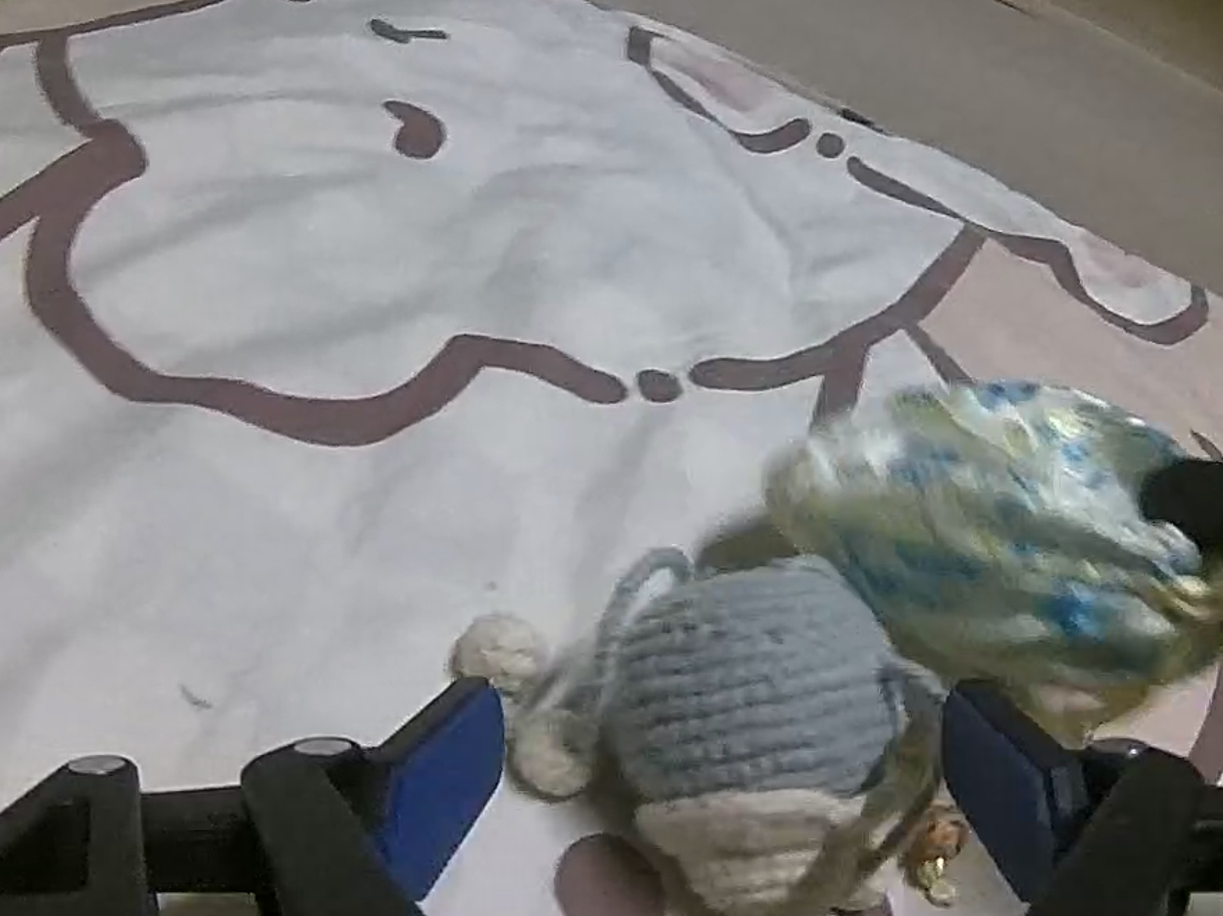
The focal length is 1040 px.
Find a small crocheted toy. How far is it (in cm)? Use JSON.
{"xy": [754, 707], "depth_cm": 14.5}
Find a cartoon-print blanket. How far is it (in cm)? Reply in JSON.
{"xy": [283, 293], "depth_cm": 23.5}
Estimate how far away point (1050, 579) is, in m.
0.15
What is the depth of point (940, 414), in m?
0.16
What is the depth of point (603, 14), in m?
0.45
